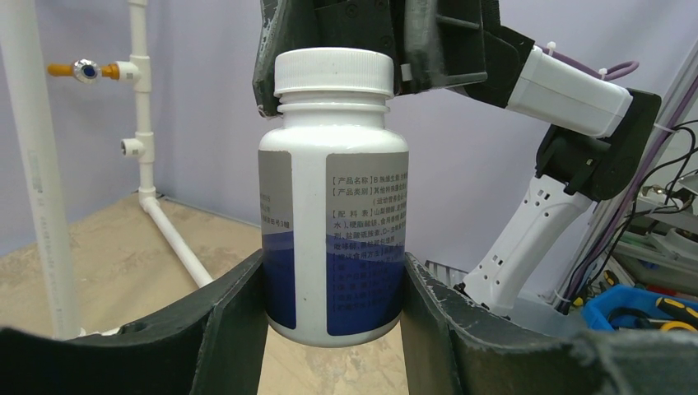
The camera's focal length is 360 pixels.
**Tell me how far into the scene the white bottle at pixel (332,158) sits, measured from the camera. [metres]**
roughly 0.099 metres

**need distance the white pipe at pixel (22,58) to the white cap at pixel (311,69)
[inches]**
roughly 13.4 inches

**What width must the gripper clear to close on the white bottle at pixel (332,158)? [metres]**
roughly 0.046 metres

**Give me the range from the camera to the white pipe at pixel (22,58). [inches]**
roughly 11.6 inches

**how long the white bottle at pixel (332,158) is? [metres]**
roughly 0.088 metres

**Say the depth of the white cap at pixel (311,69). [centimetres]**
roughly 9.8 centimetres

